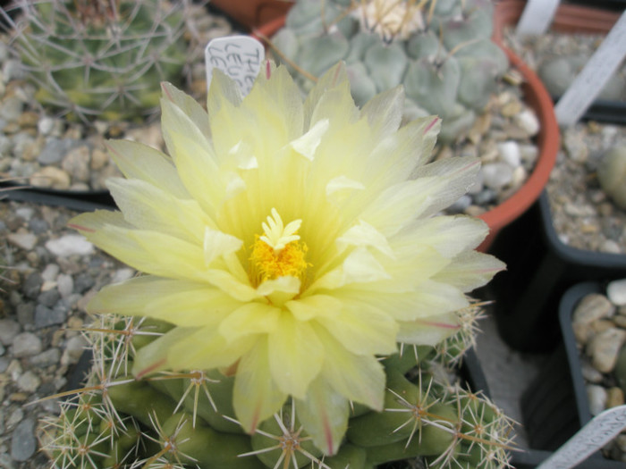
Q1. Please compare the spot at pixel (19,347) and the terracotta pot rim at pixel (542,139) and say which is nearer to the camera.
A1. spot at pixel (19,347)

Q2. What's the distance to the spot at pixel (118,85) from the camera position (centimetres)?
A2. 22.3

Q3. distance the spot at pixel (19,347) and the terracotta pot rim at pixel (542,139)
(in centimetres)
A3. 14.2

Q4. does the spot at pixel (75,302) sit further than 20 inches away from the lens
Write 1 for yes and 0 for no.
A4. 0

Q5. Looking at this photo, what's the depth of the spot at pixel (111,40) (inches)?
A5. 8.6

